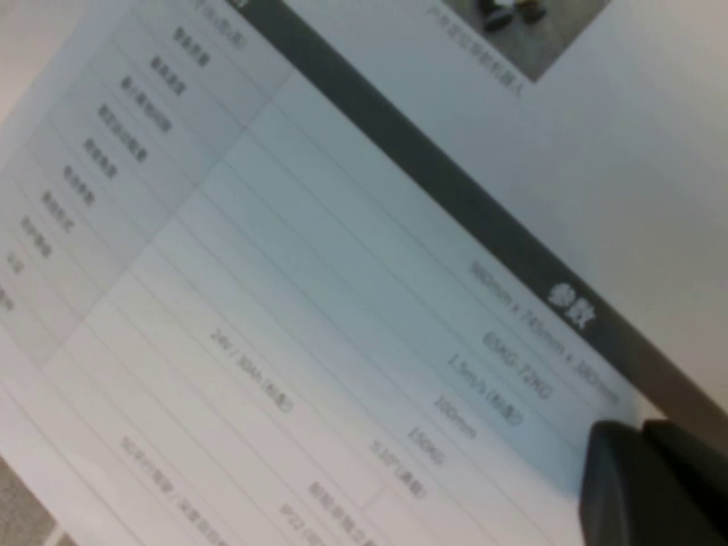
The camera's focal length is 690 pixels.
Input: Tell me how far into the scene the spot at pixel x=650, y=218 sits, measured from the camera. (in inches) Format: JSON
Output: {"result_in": 5.0}
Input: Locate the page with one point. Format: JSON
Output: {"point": [341, 284]}
